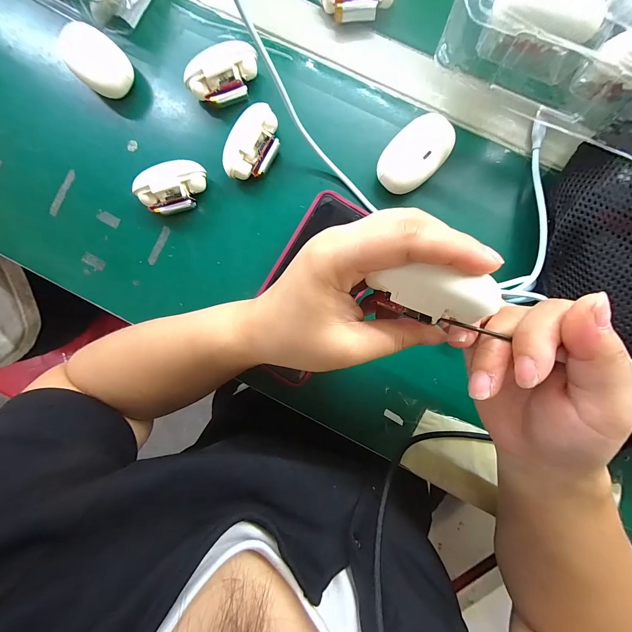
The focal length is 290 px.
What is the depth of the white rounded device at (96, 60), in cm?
25.6
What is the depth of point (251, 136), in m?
0.243
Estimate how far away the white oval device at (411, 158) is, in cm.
24.6
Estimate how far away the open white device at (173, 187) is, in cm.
26.4
